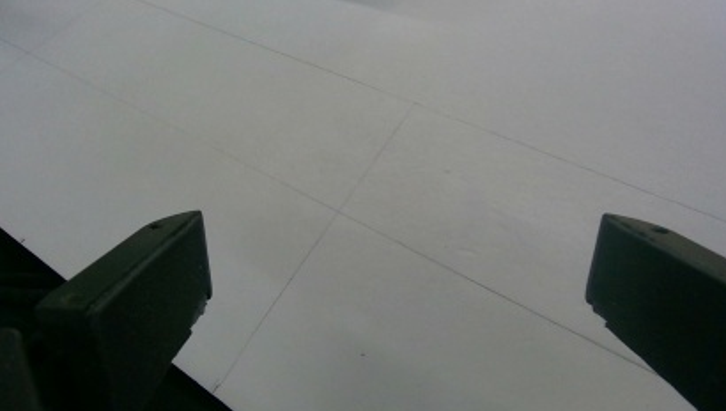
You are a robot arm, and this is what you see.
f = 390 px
the spot at pixel (330, 169) observed depth (centimeters)	23
the spot at pixel (363, 268) distance from lens (centimeters)	20
the spot at pixel (602, 356) or the spot at pixel (705, 188) in front	spot at pixel (602, 356)
distance from camera to the spot at pixel (473, 110) (centimeters)	25
the spot at pixel (487, 346) depth estimate (centimeters)	18
the spot at pixel (291, 93) depth value (centimeters)	27
d(the spot at pixel (602, 356), the spot at pixel (487, 346)) (centimeters)	5
measured distance the spot at pixel (330, 169) to the spot at pixel (363, 268) (centimeters)	7
